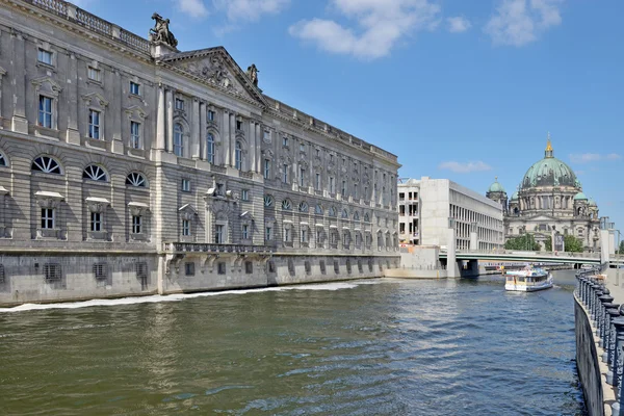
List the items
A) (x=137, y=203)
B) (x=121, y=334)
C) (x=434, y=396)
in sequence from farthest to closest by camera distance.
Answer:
(x=137, y=203) > (x=121, y=334) > (x=434, y=396)

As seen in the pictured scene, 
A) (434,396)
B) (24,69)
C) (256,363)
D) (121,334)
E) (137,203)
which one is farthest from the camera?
(137,203)

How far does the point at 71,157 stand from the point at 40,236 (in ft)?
22.2

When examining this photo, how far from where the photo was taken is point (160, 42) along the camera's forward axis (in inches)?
2147

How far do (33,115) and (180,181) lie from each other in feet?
52.4

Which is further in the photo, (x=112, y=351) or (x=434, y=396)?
(x=112, y=351)

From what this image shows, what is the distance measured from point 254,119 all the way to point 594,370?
186ft

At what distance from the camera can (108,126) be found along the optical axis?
161 ft

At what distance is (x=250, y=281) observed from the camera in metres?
65.1

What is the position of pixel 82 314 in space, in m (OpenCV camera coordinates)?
(-15.11, 7.02, 37.81)

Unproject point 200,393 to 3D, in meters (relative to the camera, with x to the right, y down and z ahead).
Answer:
(-3.91, 6.49, 20.08)

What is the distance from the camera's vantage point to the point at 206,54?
60.0m

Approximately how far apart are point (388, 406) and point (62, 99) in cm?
3715

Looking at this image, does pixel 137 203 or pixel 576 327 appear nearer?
pixel 576 327

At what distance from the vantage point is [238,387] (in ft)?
69.3

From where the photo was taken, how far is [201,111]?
59969 millimetres

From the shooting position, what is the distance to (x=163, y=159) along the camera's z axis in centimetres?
5397

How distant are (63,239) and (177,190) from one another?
1356cm

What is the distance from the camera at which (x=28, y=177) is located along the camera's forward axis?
41812 millimetres

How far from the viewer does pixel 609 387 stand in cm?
1302

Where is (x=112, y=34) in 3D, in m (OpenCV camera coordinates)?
(-17.18, -14.94, 49.50)

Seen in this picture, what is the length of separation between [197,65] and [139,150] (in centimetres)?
1247

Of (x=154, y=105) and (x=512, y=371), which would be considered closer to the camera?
(x=512, y=371)
